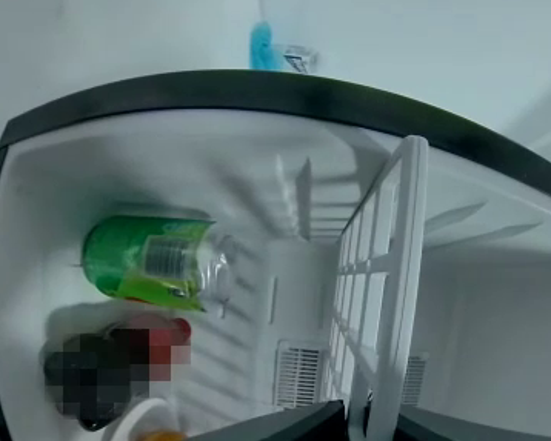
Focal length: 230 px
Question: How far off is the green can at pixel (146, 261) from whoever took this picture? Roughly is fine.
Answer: 15 cm

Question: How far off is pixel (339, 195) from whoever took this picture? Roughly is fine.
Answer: 13 cm

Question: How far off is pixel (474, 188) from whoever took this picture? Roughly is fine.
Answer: 7 cm

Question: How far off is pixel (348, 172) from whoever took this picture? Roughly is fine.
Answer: 10 cm

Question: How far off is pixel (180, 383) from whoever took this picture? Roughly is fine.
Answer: 25 cm

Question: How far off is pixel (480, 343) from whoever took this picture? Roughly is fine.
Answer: 16 cm

